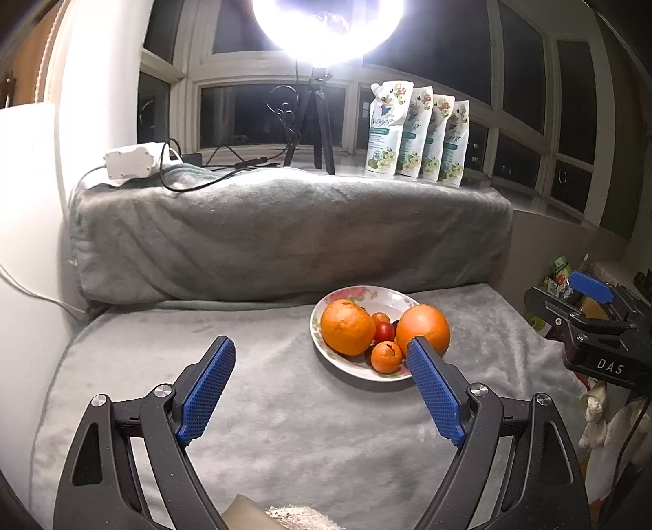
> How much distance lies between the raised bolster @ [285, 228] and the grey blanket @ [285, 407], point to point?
0.220 meters
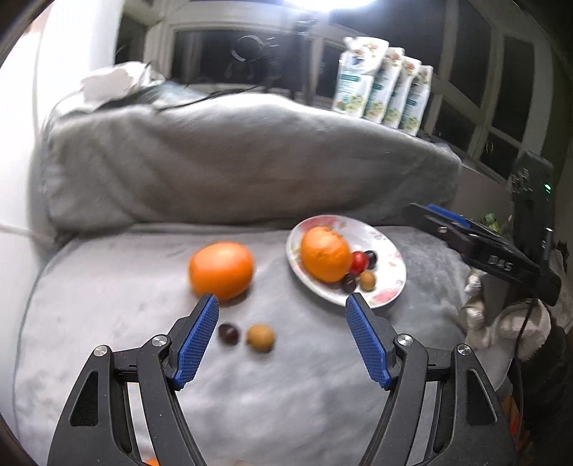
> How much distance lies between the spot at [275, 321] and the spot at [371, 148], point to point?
0.286 meters
